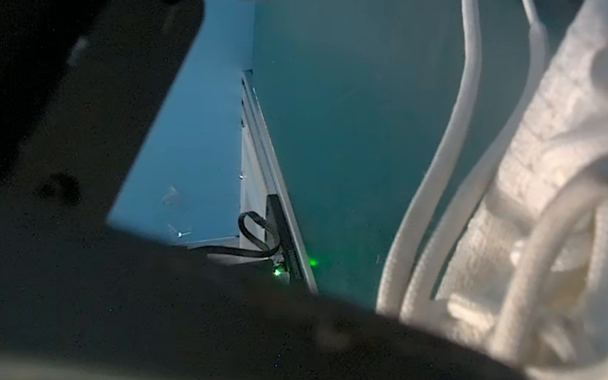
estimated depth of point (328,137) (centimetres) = 36.1
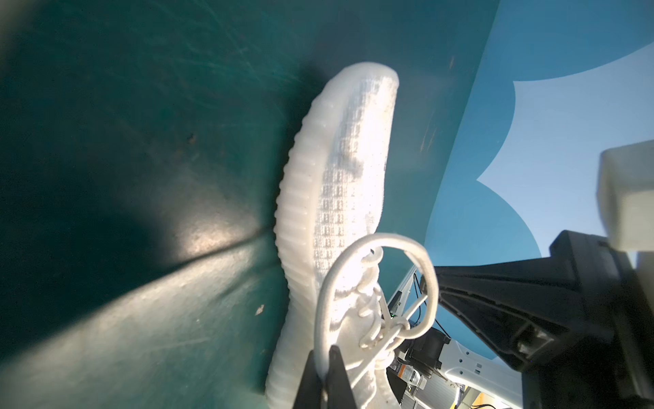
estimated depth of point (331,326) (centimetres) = 13.1
